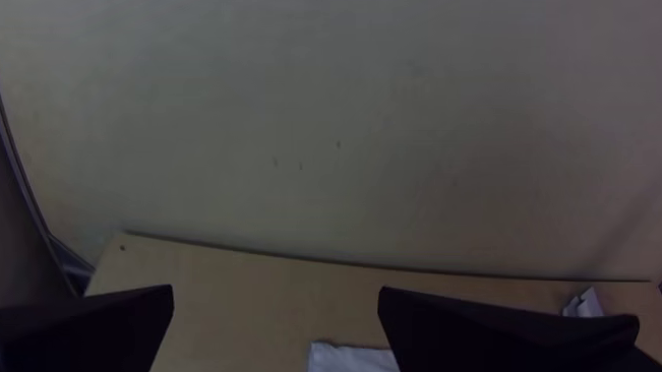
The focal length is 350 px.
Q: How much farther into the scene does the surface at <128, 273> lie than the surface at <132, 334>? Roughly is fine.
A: Looks like 317 mm.
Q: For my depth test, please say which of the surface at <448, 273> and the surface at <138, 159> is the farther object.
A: That's the surface at <448, 273>.
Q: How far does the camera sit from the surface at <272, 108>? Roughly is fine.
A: Looks like 354 mm.
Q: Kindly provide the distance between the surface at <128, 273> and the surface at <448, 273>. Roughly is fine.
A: Roughly 464 mm.
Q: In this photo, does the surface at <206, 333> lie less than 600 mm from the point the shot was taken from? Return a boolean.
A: True
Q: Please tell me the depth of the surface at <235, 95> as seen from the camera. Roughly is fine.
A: 341 mm, roughly.
